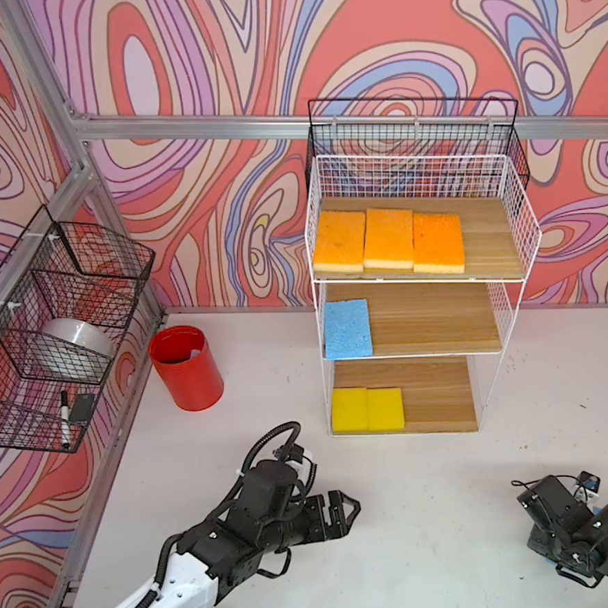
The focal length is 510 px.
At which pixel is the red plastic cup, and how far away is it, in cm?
(194, 382), 103.2 cm
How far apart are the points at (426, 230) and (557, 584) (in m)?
0.61
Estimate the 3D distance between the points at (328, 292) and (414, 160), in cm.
33.0
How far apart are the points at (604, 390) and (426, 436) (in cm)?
41.6
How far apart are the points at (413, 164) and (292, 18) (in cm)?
33.0
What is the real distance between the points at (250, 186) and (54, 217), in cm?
35.6
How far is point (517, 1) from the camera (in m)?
0.81
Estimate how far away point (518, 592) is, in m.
0.83
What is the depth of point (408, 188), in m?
1.05
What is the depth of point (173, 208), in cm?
106.4
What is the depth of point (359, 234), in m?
0.73
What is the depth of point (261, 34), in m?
0.83
